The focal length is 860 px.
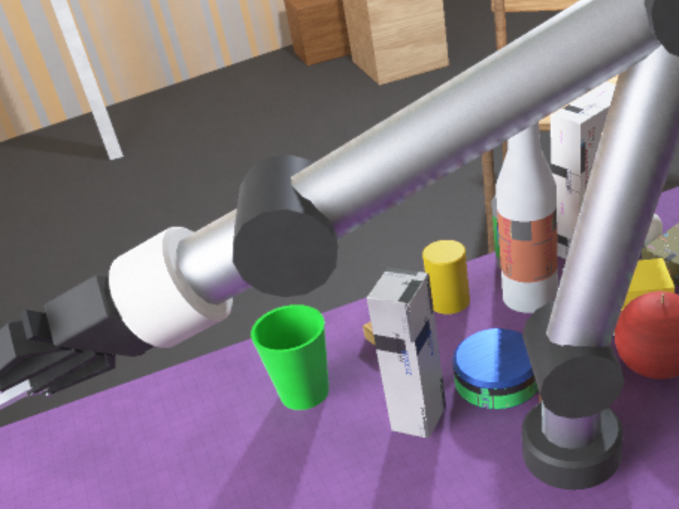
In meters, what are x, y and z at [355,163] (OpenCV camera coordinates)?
(0.011, -0.056, 0.535)

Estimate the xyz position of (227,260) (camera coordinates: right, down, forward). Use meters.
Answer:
(-0.071, 0.004, 0.563)

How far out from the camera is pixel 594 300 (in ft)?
1.98

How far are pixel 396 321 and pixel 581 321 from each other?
0.16 m

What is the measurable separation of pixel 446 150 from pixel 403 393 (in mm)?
294

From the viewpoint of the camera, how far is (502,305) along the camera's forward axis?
0.92m

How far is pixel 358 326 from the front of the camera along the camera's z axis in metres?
0.93

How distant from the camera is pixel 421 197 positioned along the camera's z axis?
2.68 metres

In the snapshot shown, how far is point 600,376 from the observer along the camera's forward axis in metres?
0.63

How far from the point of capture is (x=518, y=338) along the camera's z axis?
814 millimetres

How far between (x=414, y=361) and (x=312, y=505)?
0.498 ft

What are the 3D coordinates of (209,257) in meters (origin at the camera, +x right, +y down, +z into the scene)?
(-0.083, 0.002, 0.567)

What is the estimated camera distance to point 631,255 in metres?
0.58

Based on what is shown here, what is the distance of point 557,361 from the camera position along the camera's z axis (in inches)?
24.60

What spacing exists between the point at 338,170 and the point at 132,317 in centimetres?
16.8

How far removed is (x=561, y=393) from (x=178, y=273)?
295 millimetres

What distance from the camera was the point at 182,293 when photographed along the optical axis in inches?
22.32
